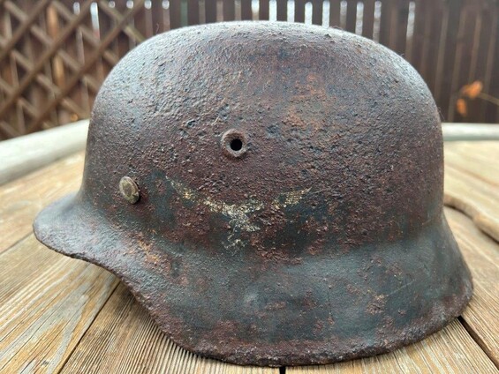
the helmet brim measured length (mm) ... 278
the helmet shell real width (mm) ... 223
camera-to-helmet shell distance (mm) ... 470
